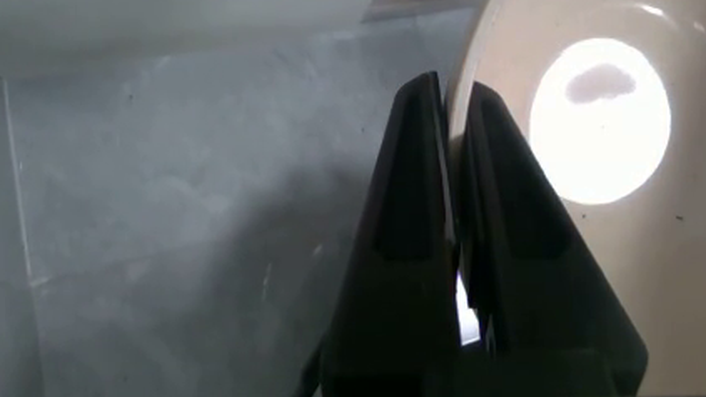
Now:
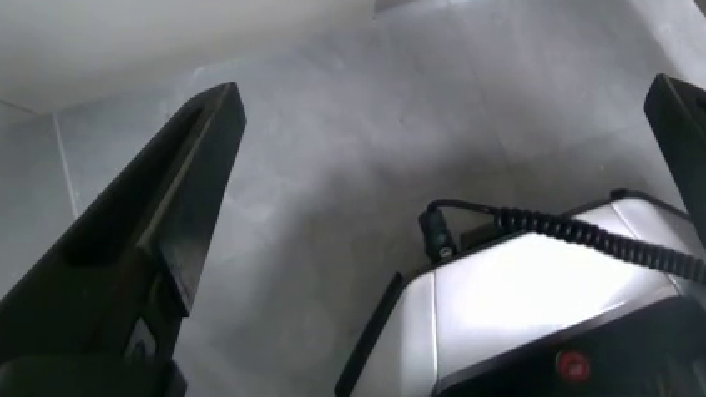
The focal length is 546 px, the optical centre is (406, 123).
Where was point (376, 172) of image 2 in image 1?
[334, 176]
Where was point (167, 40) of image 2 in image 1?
[166, 25]
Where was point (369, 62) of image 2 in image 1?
[338, 70]
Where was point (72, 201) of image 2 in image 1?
[15, 173]
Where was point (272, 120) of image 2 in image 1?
[238, 115]
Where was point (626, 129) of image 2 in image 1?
hidden
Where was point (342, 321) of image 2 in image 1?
[289, 316]
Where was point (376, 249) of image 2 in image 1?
[328, 249]
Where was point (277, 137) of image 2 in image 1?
[242, 132]
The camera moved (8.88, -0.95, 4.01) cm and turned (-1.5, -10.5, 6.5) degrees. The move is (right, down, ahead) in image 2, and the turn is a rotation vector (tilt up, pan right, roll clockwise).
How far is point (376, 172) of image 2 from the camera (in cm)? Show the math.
Same point in image 1: (334, 176)
Lens distortion: small
Corrected for the turn = (334, 176) rotated by (1.5, 10.5, -6.5) degrees = (440, 163)
Shift in x = 440 − 376 = 64 px
Pixels from centre = 440 − 406 = 34 px
Depth = (focal length × move right − pixels from centre × move ahead) ÷ shift = (546 × 8.88 − 34 × 4.01) ÷ 64 = (4848.48 − 136.34) ÷ 64 = 4712.14 ÷ 64 = 73.6 cm
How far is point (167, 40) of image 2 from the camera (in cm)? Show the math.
Same point in image 1: (166, 25)
Lens distortion: small
Corrected for the turn = (166, 25) rotated by (1.5, 10.5, -6.5) degrees = (267, 37)
Shift in x = 267 − 167 = 100 px
Pixels from centre = 267 − 406 = -139 px
Depth = (focal length × move right − pixels from centre × move ahead) ÷ shift = (546 × 8.88 − (-139) × 4.01) ÷ 100 = (4848.48 − (-557.39)) ÷ 100 = 5405.87 ÷ 100 = 54.1 cm
